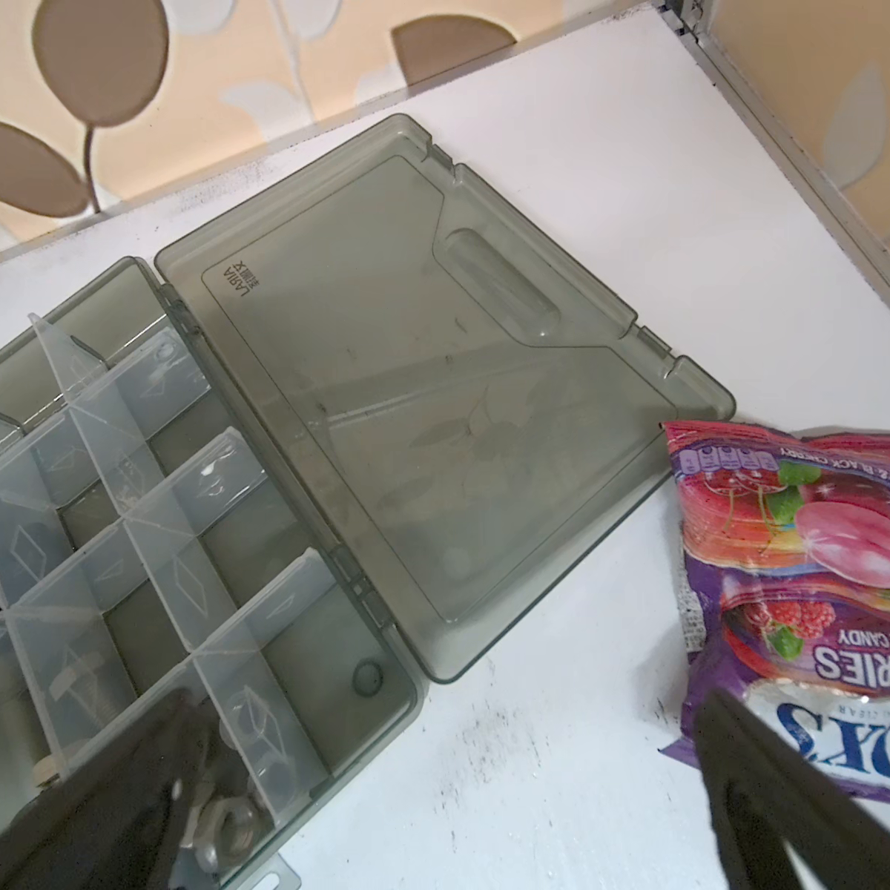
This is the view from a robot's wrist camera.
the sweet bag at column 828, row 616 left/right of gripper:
right
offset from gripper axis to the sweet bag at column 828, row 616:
14.9 centimetres to the right / 5.9 centimetres down
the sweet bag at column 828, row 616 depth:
19.3 centimetres
